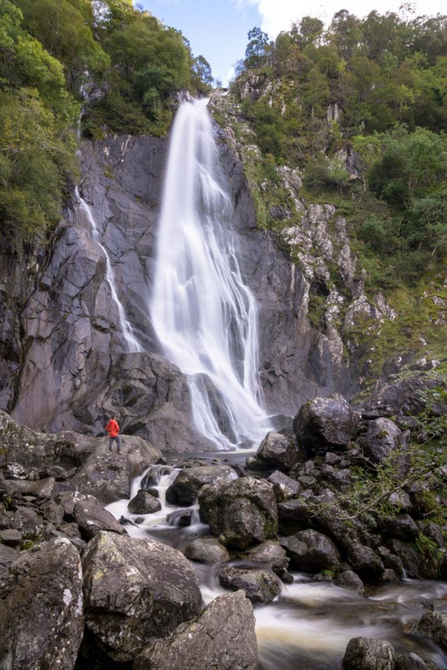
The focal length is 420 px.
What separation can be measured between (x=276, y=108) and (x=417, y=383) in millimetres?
30915

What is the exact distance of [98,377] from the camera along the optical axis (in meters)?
16.5

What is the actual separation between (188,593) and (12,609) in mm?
2144

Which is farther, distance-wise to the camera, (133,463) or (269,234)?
(269,234)

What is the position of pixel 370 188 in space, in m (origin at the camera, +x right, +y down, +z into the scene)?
(10.89, -10.91, 31.39)

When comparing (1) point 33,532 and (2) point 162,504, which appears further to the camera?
(2) point 162,504

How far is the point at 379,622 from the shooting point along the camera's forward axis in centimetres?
600

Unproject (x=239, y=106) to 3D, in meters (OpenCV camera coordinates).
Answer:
(1.41, -19.65, 36.31)

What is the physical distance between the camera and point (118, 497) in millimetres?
10156

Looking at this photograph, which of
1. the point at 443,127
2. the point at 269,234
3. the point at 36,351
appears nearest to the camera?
the point at 36,351

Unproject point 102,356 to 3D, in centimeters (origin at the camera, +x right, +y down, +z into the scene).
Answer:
(-484, 85, 1689)

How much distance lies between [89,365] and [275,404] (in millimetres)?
9206

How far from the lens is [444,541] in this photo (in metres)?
7.64

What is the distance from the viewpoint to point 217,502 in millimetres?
8320

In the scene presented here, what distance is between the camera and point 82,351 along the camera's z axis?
16.4 metres

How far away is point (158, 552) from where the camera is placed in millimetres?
5734

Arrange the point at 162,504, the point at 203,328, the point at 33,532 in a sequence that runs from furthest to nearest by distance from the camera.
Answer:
the point at 203,328
the point at 162,504
the point at 33,532

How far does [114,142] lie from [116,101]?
3366 mm

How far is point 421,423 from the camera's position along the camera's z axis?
469 cm

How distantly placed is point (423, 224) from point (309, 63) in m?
21.7

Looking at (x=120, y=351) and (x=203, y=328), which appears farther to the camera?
(x=203, y=328)

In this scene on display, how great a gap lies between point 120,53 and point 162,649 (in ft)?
112

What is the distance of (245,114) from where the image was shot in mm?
35406
